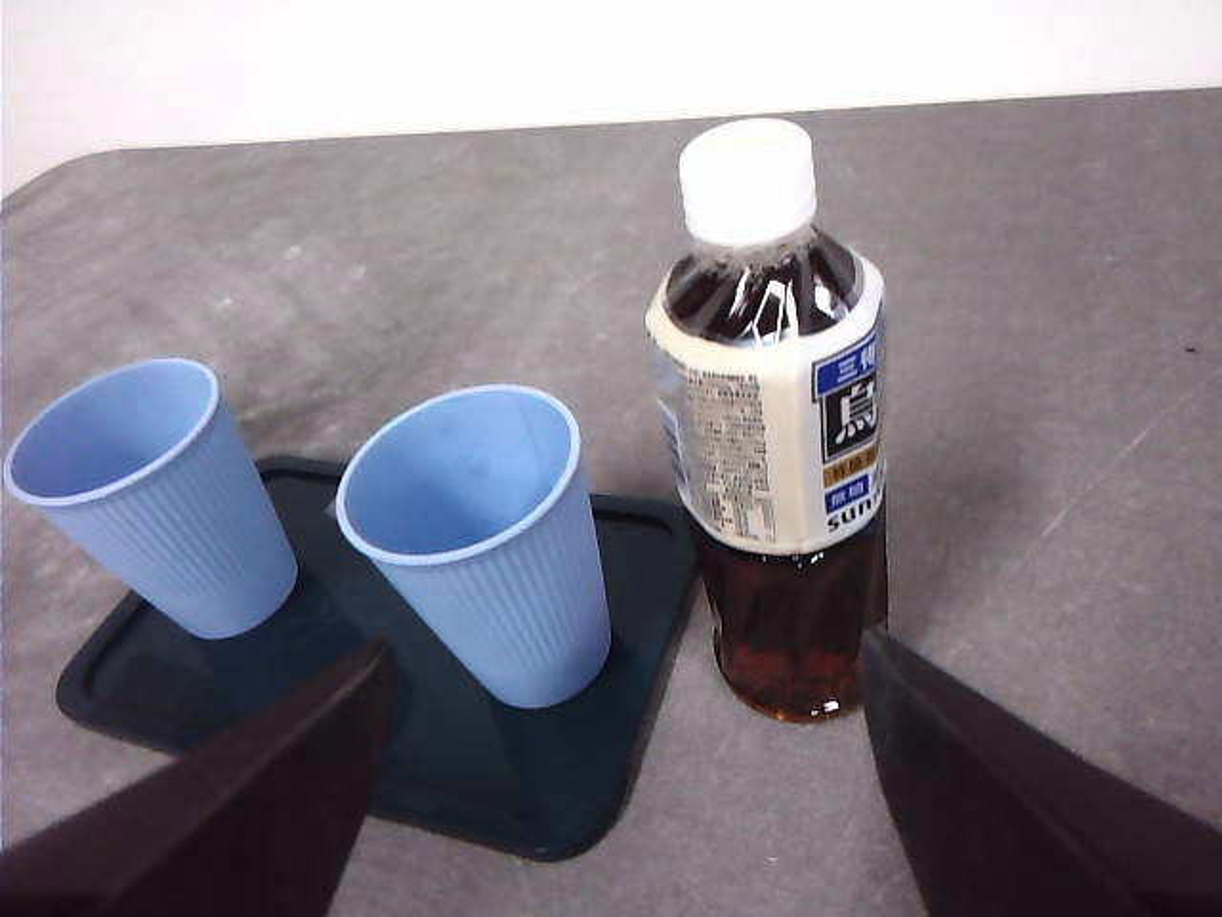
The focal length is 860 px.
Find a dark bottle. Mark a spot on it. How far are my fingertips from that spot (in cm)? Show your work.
Where the fingertips would meet: at (633, 662), depth: about 12.3 cm
Dark bottle: at (774, 432), depth: about 21.3 cm
Forward = object depth - fingertip depth = 21.3 - 12.3 = 9.0 cm
Right of the fingertips: about 3.6 cm
Down from the fingertips: about -3.5 cm
Total distance = sqrt(forward^2 + right^2 + down^2) = sqrt(9.0^2 + 3.6^2 + (-3.5)^2) = 10.3 cm
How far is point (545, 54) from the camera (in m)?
0.68
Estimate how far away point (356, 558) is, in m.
0.41
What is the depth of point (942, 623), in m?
0.33
